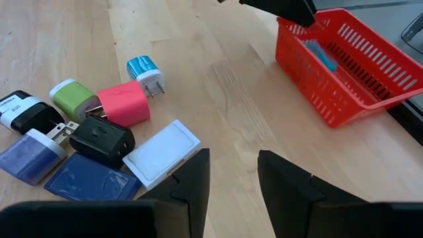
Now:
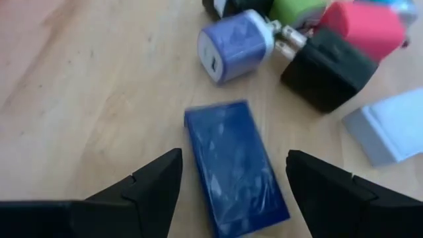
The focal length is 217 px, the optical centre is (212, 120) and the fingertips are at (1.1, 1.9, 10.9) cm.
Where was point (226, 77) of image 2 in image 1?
[33, 181]
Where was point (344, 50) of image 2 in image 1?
[101, 130]
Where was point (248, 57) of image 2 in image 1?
[39, 161]
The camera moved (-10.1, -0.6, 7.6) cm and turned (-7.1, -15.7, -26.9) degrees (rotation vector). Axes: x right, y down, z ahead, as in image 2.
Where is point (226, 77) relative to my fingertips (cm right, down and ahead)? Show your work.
Match in image 1: (33, 181)
Lens distortion: small
With the camera's turn undone = (33, 181) rotated by (7.1, 15.7, 26.9) degrees = (114, 86)
Shift in x = 114 - 226 = -112 px
Pixels from centre = 114 - 212 = -98 px
Depth = (focal length * move right - pixels from centre * move ahead) / shift = (217 * (-10.1) - (-98) * 7.6) / (-112) = (-2191.7 - (-744.8)) / (-112) = -1446.9 / (-112) = 12.9 cm
Right of the camera = (x - centre x) * depth / focal length = (226 - 212) * 12.9 / 217 = 0.8 cm
Down from the camera = (y - centre y) * depth / focal length = (77 - 120) * 12.9 / 217 = -2.6 cm
Offset = (right, down, depth) - fingertips = (0.8, -2.6, 12.9) - (1.1, 1.9, 10.9) = (-0.3, -4.5, 2.0) cm
Would closing now pinch that exact spot? no
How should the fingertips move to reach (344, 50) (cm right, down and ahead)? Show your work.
Match in image 1: (101, 130)
Lens distortion: small
With the camera's turn undone = (101, 130) rotated by (7.1, 15.7, 26.9) degrees = (178, 70)
Shift in x = 178 - 344 = -166 px
Pixels from centre = 178 - 212 = -34 px
Depth = (focal length * move right - pixels from centre * move ahead) / shift = (217 * (-10.1) - (-34) * 7.6) / (-166) = (-2191.7 - (-258.4)) / (-166) = -1933.3 / (-166) = 11.6 cm
Right of the camera = (x - centre x) * depth / focal length = (344 - 212) * 11.6 / 217 = 7.1 cm
Down from the camera = (y - centre y) * depth / focal length = (50 - 120) * 11.6 / 217 = -3.7 cm
Offset = (right, down, depth) - fingertips = (7.1, -3.7, 11.6) - (1.1, 1.9, 10.9) = (6.0, -5.6, 0.7) cm
Would closing now pinch that exact spot? no
